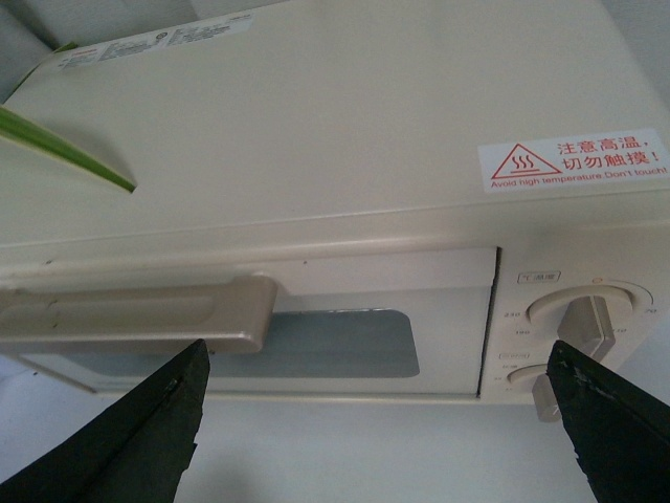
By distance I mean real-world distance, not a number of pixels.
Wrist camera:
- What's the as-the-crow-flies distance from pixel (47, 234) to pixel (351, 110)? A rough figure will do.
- 14 cm.
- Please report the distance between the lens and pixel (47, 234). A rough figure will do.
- 17 cm.
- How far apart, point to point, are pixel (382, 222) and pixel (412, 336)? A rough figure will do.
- 7 cm.
